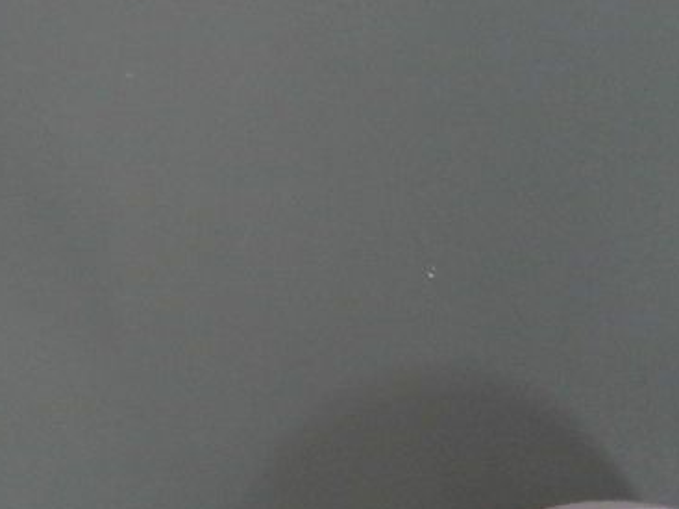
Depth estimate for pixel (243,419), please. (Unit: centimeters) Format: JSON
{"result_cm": 21.3}
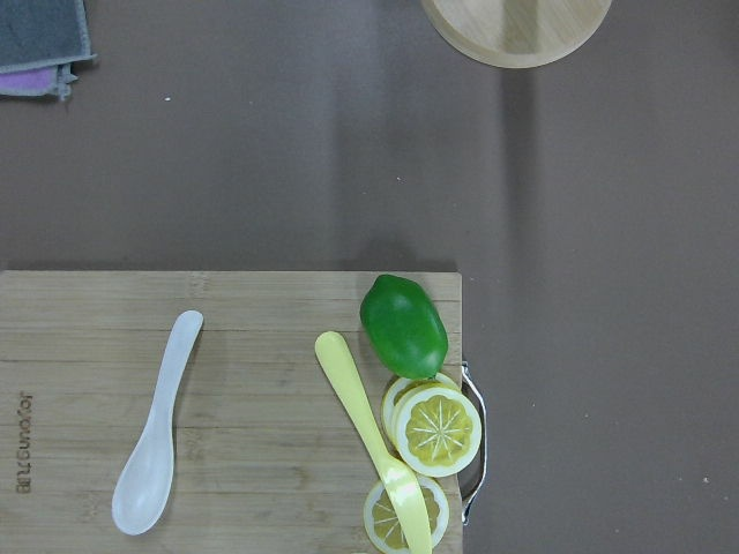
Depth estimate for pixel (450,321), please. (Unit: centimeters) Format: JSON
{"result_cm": 37.7}
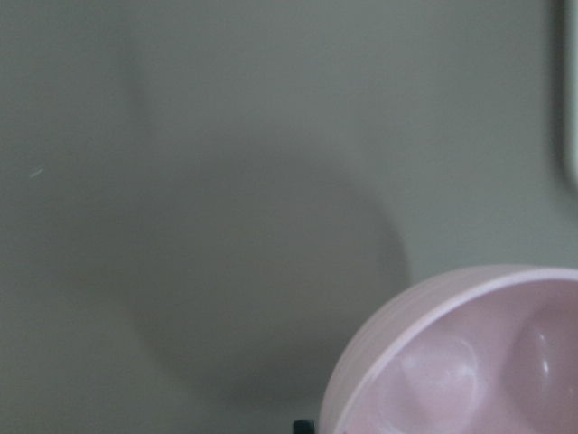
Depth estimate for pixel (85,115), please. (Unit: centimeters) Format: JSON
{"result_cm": 19.0}
